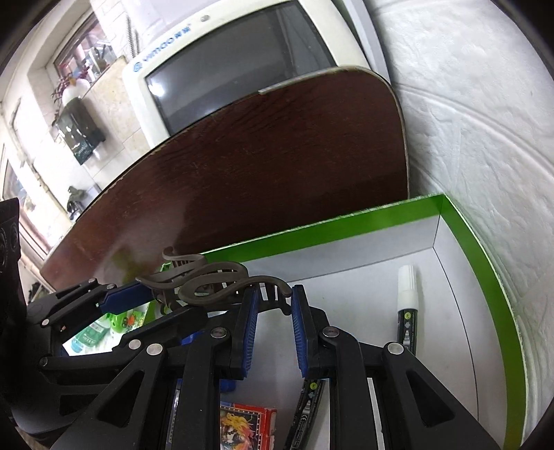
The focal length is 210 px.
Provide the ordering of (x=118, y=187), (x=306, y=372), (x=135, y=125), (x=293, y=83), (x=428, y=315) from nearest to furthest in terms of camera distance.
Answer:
1. (x=306, y=372)
2. (x=293, y=83)
3. (x=428, y=315)
4. (x=118, y=187)
5. (x=135, y=125)

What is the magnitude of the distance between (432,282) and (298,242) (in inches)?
4.75

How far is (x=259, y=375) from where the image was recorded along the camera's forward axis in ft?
0.494

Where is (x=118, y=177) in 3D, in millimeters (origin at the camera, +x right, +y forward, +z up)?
(-142, 150, 53)

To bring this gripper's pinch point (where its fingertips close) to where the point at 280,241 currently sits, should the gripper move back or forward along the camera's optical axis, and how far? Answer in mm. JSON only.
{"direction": "forward", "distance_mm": 34}

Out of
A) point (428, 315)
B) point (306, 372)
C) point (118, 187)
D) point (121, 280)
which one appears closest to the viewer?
point (306, 372)

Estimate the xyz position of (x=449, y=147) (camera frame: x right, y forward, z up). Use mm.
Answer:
(125, 106, 64)

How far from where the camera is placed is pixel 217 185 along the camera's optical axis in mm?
158

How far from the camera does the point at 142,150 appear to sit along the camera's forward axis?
629 millimetres

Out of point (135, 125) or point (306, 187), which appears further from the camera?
point (135, 125)

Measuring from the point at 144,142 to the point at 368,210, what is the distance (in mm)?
779

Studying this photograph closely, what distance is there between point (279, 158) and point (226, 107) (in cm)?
5.1

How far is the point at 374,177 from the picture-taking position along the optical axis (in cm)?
14.9

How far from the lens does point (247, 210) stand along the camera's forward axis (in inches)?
6.87

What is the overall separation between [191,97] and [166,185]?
8.2cm

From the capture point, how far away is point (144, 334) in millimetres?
80

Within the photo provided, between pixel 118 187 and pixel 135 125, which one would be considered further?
pixel 135 125

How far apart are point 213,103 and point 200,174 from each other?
6.7 cm

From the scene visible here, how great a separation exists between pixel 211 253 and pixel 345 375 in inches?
5.99

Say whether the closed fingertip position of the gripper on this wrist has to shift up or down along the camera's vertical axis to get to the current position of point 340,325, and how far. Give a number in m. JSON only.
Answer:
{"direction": "down", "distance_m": 0.034}

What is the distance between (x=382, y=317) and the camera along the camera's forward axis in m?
0.145

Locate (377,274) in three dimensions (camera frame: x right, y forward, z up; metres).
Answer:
(0.089, 0.170, -0.033)

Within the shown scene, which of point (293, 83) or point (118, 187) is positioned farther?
point (118, 187)

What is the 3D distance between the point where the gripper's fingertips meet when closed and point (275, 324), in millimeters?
65

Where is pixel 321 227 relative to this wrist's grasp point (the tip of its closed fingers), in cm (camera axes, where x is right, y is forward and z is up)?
(3.1, 2.1, 4.3)

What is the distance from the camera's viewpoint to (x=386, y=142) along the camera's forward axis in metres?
0.129

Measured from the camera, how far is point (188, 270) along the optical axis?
129mm
